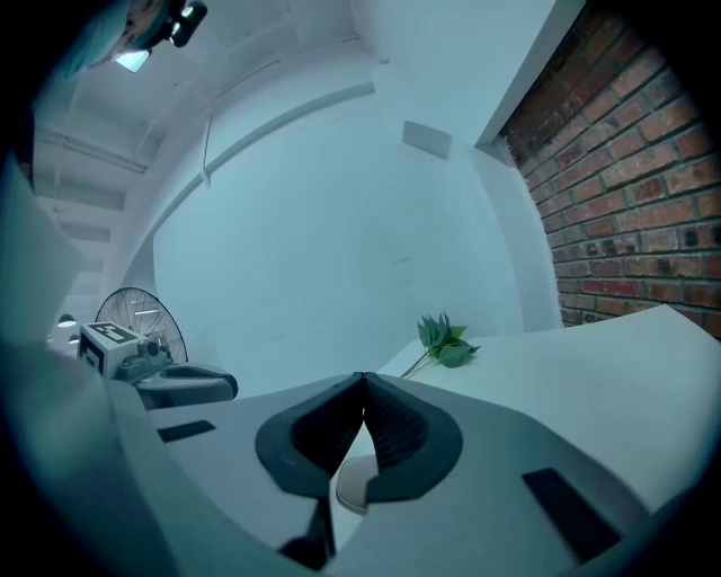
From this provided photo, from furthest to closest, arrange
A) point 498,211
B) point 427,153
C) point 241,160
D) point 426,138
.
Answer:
point 241,160 → point 427,153 → point 426,138 → point 498,211

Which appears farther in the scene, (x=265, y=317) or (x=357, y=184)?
(x=265, y=317)

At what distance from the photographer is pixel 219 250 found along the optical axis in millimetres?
830

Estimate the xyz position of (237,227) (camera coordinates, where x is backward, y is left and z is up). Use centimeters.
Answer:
(-80.4, 71.6, 35.3)

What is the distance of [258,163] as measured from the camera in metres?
0.78

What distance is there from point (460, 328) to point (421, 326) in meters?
0.11

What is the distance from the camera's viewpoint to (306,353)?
761 millimetres

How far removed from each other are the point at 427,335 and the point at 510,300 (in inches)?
16.49

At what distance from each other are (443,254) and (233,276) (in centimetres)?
106.9

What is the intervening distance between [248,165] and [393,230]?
0.99 metres

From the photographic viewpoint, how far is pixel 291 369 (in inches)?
30.61

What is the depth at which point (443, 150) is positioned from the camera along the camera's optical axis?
1.957 ft

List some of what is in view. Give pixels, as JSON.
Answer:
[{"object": "case", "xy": [350, 488]}]

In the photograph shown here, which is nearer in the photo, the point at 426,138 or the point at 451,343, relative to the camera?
the point at 451,343

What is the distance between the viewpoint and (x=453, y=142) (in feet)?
1.74

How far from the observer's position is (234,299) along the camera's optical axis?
2.681ft

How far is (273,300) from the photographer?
778 mm

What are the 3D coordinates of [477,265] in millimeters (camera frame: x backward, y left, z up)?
(-641, -482, 101)
